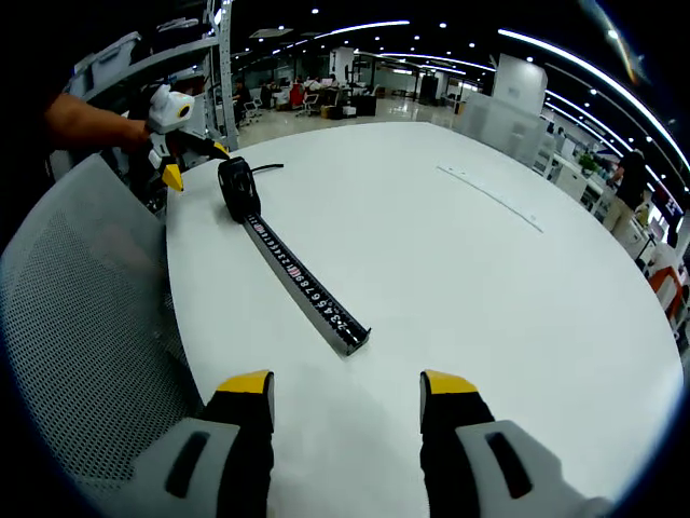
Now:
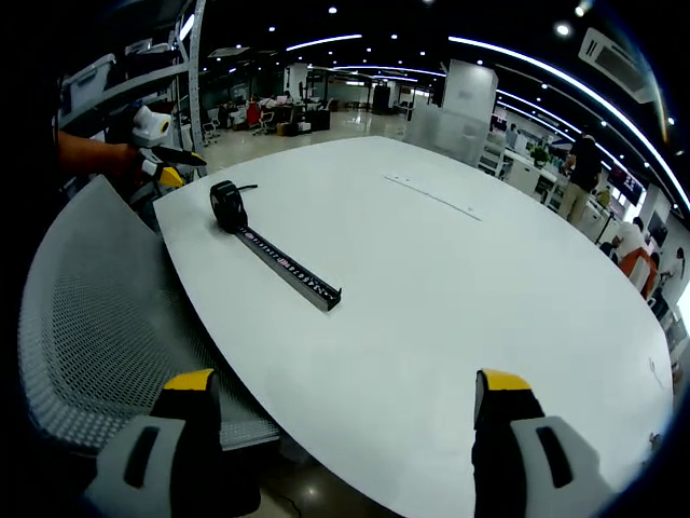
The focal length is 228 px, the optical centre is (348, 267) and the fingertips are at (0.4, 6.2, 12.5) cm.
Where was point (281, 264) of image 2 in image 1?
[291, 276]
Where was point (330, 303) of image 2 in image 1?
[351, 345]
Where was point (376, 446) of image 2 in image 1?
out of view
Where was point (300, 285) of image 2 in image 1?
[312, 311]
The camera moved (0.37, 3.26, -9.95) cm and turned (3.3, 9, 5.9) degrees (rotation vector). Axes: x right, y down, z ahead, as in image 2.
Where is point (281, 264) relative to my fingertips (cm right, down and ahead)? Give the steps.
Same point in image 1: (291, 276)
Lens distortion: small
Corrected for the turn = (291, 276) rotated by (-3.3, -9, -5.9) degrees = (253, 298)
Parallax in y = 298 − 264 = 34 px
Pixels from centre = 298 − 267 = 31 px
Depth = (focal length × move down − pixels from centre × move ahead) ÷ parallax = (228 × 3.26 − 31 × (-9.95)) ÷ 34 = (743.28 − (-308.45)) ÷ 34 = 1051.73 ÷ 34 = 30.9 cm
Right of the camera ≈ -9.2 cm
Down from the camera ≈ -0.3 cm
Offset = (right, down, depth) − fingertips = (-9.2, -0.3, 30.9) − (0.4, 6.2, 12.5) = (-9.6, -6.5, 18.4) cm
Would closing now pinch that exact spot? no
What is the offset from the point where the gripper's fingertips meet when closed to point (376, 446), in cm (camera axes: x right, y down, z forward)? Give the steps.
Same point in image 1: out of view, so can't triangulate
Estimated depth ≈ 16.5 cm
Right of the camera ≈ 2.7 cm
Down from the camera ≈ 16.8 cm
Offset = (right, down, depth) − fingertips = (2.7, 16.8, 16.5) − (0.4, 6.2, 12.5) = (2.3, 10.6, 4.0) cm
Would closing now pinch that exact spot? no
